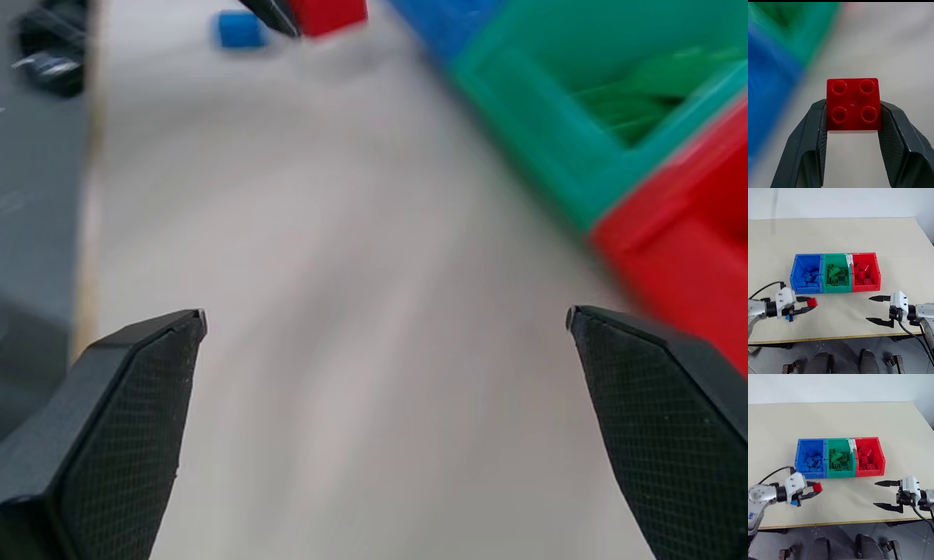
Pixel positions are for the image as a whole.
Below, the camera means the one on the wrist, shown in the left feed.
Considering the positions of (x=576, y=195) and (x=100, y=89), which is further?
(x=100, y=89)

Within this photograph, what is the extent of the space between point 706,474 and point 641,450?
0.013 metres

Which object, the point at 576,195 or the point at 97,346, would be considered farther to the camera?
the point at 576,195

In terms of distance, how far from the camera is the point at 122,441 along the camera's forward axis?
66 mm

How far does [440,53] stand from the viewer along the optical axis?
270mm

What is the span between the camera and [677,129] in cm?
17.8

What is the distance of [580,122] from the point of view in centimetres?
20.8

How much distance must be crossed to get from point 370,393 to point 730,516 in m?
0.122

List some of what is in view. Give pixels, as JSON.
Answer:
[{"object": "red bin", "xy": [737, 238]}]

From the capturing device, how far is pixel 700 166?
0.169 metres

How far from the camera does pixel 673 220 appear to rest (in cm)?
17.4

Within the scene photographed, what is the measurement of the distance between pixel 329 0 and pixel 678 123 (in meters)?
0.166

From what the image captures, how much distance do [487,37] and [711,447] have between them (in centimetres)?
22.5

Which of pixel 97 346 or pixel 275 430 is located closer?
pixel 97 346

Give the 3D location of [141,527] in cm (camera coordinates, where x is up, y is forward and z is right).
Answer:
(-3.4, 7.1, -3.1)

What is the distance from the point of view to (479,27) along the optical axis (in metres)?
0.250

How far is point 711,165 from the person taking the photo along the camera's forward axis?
16.7 cm

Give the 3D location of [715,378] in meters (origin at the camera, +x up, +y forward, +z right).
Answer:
(-0.013, 0.069, 0.044)
